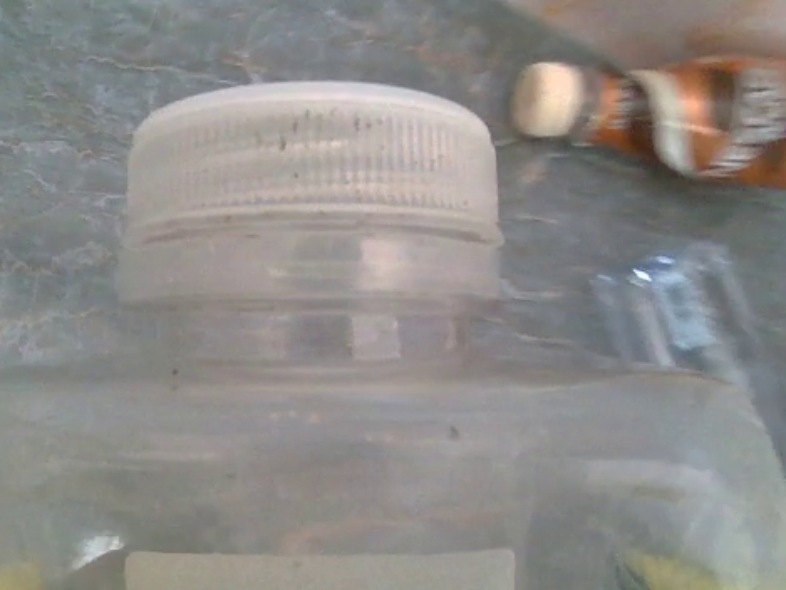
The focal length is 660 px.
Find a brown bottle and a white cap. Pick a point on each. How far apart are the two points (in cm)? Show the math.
Brown bottle: pixel (731, 119), depth ≈ 29.2 cm
White cap: pixel (548, 98), depth ≈ 29.3 cm
Offset in the image plane ≈ 8.2 cm
Depth offset = 29.3 - 29.2 = 0.1 cm
Straight-line distance = sqrt(offset in the image plane^2 + depth offset^2) = sqrt(8.2^2 + 0.1^2) = 8.2 cm
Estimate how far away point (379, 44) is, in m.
0.305
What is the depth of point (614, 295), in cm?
32.1
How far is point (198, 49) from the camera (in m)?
0.279
